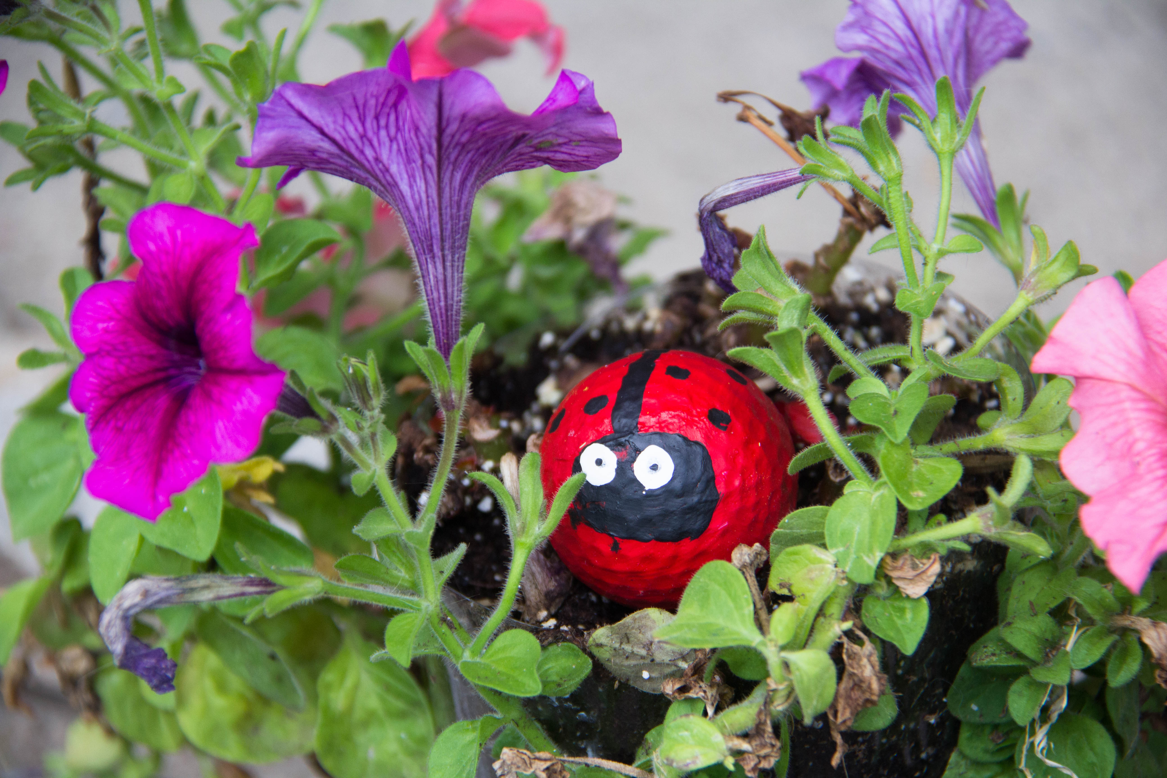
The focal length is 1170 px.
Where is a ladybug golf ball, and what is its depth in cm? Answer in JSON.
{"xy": [665, 473], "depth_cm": 19.6}
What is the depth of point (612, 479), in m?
0.198
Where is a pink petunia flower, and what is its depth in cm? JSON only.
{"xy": [169, 362], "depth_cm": 19.2}
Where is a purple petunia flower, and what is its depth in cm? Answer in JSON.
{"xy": [431, 150], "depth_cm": 19.1}
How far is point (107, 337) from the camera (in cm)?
18.6
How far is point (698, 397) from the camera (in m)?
0.203
